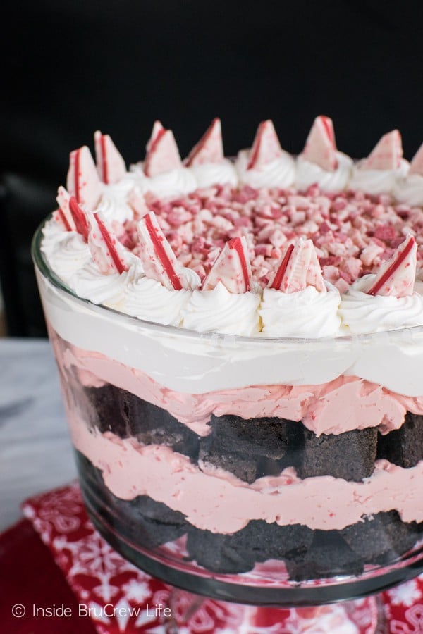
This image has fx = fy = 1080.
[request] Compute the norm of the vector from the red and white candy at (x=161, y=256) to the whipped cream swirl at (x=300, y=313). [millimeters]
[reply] 66
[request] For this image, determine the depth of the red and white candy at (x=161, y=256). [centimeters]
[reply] 45.9
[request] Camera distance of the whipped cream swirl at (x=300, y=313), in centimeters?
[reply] 43.7
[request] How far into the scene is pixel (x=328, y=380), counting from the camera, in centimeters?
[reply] 41.4
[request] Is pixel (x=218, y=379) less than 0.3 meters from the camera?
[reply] No.
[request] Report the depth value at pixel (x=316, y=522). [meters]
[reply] 0.449
